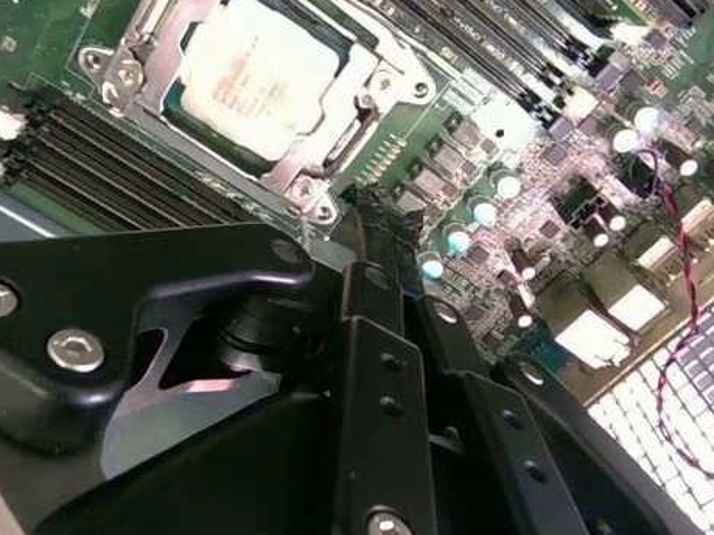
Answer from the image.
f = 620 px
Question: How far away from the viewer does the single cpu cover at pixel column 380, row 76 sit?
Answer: About 20.2 centimeters from the camera.

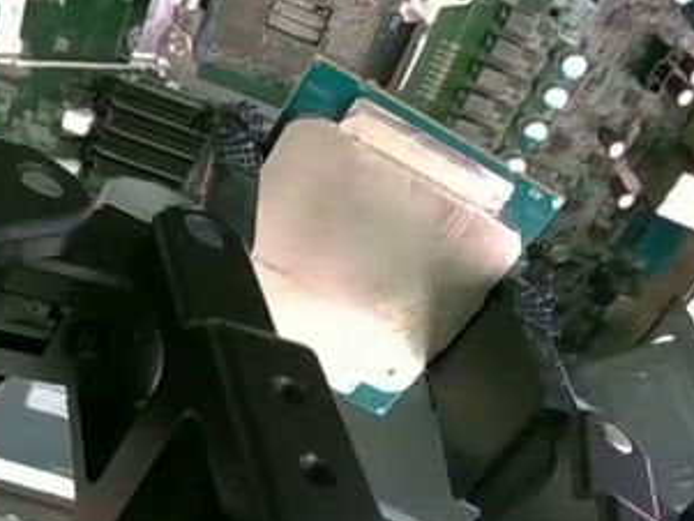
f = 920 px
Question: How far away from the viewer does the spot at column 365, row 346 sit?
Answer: About 15.6 centimeters from the camera.

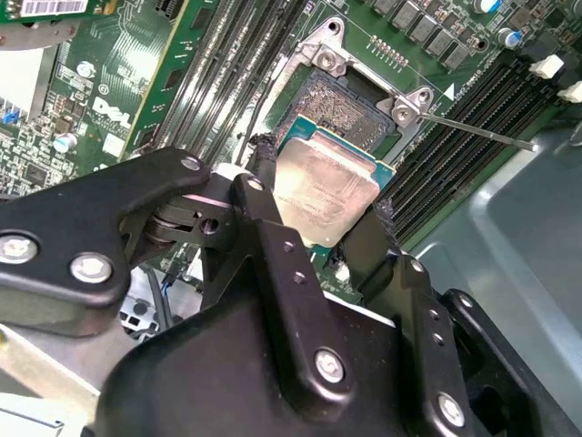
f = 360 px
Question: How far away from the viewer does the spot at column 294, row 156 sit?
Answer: About 13.9 centimeters from the camera.

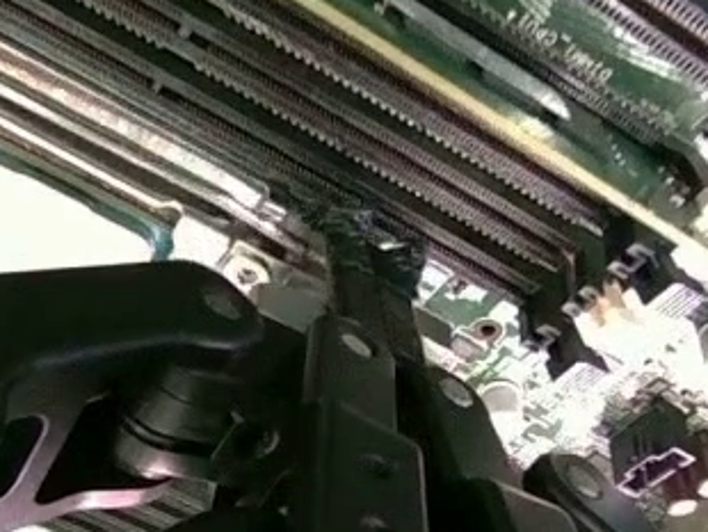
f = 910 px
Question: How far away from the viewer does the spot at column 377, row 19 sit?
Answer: About 12.5 centimeters from the camera.

